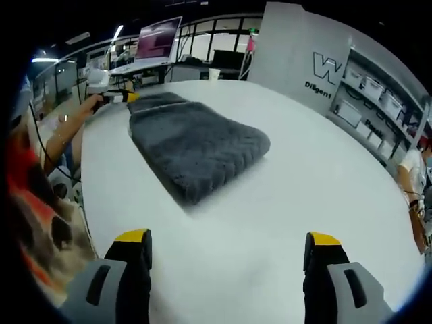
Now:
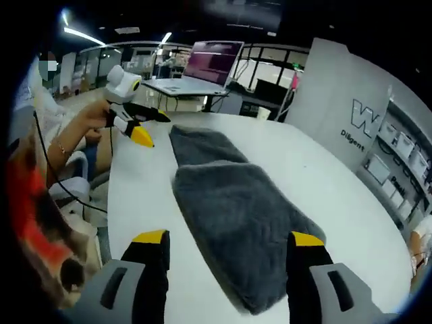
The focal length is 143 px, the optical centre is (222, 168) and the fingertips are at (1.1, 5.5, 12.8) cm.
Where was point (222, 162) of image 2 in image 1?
[168, 106]
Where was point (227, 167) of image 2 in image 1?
[170, 107]
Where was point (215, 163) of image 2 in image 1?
[161, 106]
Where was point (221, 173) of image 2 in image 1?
[166, 112]
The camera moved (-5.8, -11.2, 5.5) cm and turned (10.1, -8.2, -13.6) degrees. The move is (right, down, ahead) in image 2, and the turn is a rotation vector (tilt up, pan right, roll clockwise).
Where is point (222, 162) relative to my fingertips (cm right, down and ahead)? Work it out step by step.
Same point in image 1: (168, 106)
Lens distortion: too large to triangulate
Depth by eye ≈ 32.1 cm
Right of the camera = (x - centre x) × depth / focal length = (222 - 222) × 32.1 / 143 = 0.0 cm
Down from the camera = (y - centre y) × depth / focal length = (162 - 168) × 32.1 / 143 = -1.3 cm
From the fingertips = (right, down, depth) - fingertips = (0.0, -1.3, 32.1) - (1.1, 5.5, 12.8) = (-1.1, -6.8, 19.3) cm
If I closed now, would that point be between the fingertips? no
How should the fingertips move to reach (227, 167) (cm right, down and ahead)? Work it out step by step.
Same point in image 1: (170, 107)
Lens distortion: too large to triangulate
Depth by eye ≈ 29.1 cm
Right of the camera ≈ 0.8 cm
Down from the camera ≈ -0.1 cm
From the fingertips = (right, down, depth) - fingertips = (0.8, -0.1, 29.1) - (1.1, 5.5, 12.8) = (-0.3, -5.6, 16.3) cm
If I closed now, would that point be between the fingertips? no
